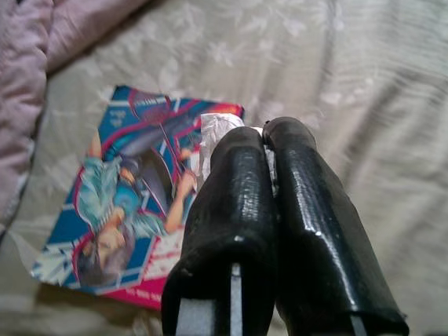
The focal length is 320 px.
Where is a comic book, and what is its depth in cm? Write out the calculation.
Pixel: (114, 245)
Edge pixels: (94, 293), (177, 99)
Size in pixels = sqrt((177 - 94)^2 + (293 - 99)^2) = 211 px
Physical size ≈ 20.4 cm
Depth = focal length * physical size / size in pixels = 320 * 20.4 / 211 = 30.9 cm
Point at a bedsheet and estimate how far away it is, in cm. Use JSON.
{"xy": [377, 51], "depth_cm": 38.5}
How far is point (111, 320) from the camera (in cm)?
27.2
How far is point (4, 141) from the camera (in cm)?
32.1
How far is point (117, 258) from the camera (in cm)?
28.0
